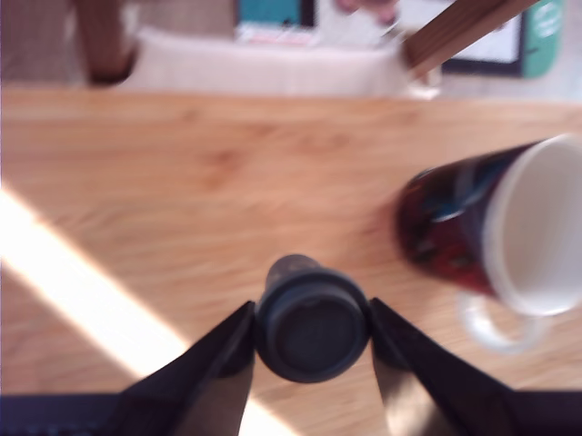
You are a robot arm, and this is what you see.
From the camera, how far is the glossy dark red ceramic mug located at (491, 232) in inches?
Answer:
The range from the camera to the glossy dark red ceramic mug located at (491, 232) is 7.0 inches.
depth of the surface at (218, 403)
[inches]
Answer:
As far as I can tell, the surface at (218, 403) is 3.7 inches from the camera.
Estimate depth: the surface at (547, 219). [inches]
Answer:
The camera depth at the surface at (547, 219) is 8.8 inches.
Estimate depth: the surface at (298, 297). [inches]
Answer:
The distance between the lens and the surface at (298, 297) is 4.3 inches.
